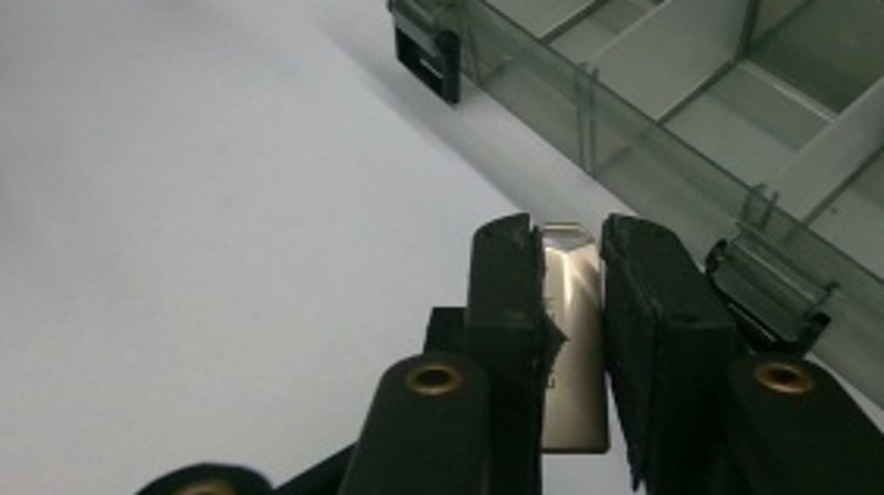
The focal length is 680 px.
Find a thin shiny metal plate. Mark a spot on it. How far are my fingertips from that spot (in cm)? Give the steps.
Where the fingertips would meet: pixel (563, 270), depth ≈ 11.2 cm
Thin shiny metal plate: pixel (572, 283), depth ≈ 9.5 cm
Ahead = object depth − fingertip depth = 9.5 − 11.2 = -1.7 cm
Right of the fingertips ≈ 0.0 cm
Down from the fingertips ≈ 0.1 cm
Distance = √(ahead² + right² + down²) = √((-1.7)² + 0.0² + 0.1²) = 1.7 cm
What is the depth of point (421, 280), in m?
0.176
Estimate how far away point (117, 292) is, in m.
0.183
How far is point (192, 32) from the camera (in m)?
0.238
